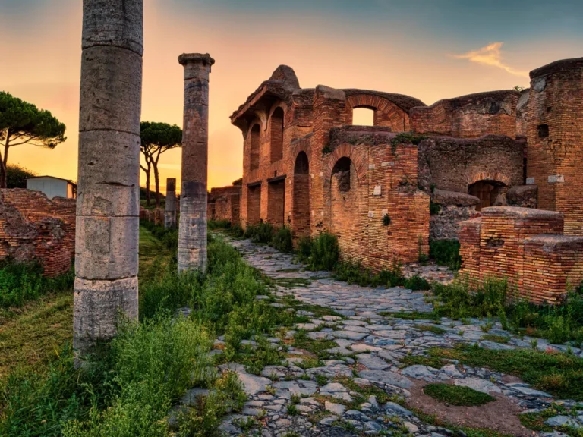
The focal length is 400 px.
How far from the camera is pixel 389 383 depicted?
364 cm

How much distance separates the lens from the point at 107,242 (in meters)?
3.70

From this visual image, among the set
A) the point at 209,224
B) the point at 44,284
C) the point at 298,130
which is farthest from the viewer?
the point at 209,224

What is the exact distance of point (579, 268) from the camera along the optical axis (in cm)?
572

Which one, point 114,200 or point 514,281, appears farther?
point 514,281

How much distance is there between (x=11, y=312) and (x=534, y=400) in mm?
7048

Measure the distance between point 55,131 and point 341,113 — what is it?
72.7 ft

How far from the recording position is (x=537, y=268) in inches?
231

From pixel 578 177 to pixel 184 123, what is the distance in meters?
11.3

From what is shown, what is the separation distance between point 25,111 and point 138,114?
80.8 feet

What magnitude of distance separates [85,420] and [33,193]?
9.70m

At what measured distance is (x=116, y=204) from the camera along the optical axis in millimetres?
3709

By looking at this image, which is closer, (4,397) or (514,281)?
(4,397)

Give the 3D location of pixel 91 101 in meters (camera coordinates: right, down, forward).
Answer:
(-1.81, -1.06, 3.64)

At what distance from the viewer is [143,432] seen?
2.34 meters

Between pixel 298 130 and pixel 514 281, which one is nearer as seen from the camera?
pixel 514 281

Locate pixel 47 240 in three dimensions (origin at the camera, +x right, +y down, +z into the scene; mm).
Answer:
(-5208, 478, 8594)

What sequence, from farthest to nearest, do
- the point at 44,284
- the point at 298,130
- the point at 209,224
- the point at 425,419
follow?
the point at 209,224 > the point at 298,130 > the point at 44,284 > the point at 425,419

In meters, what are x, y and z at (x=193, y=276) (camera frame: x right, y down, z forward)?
(-1.95, 1.15, 8.01)

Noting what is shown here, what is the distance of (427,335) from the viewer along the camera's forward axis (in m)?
5.05

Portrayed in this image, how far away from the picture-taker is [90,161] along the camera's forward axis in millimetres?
3664

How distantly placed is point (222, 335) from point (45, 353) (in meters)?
1.93

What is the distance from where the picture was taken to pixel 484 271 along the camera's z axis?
671 centimetres
